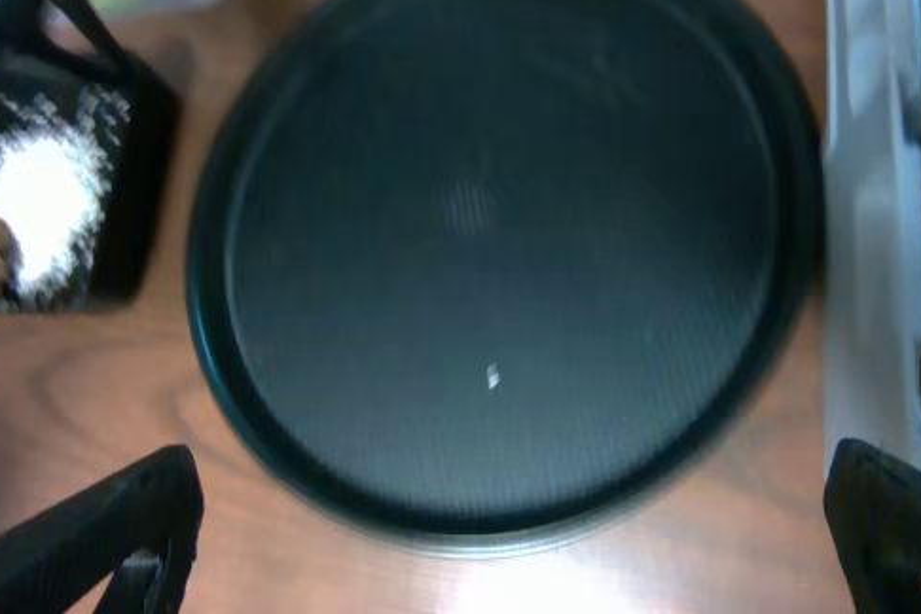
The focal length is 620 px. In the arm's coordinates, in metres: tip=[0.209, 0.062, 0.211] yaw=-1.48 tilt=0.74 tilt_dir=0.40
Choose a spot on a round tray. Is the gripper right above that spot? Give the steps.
Round tray: at (508, 207)
Spot straight below the gripper: (637, 457)
Gap right in the image ≈ -0.065 m
Gap up in the image ≈ 0.135 m
Image right, in the arm's axes = (cos(yaw), sin(yaw)) = (cos(-1.48), sin(-1.48)) = (0.091, -0.996)
Image up, in the arm's axes = (-sin(yaw), cos(yaw)) = (0.996, 0.091)
Move = gap right * image right + gap up * image up = -0.065 * (0.091, -0.996) + 0.135 * (0.996, 0.091) = (0.129, 0.077) m
Target = tip + move = (0.209, 0.062) + (0.129, 0.077) = (0.338, 0.139) m
Length of the move = sqrt(0.129^2 + 0.077^2) = 0.150 m
Lined up (within 0.02 m)? 0.150 >= 0.02, so no
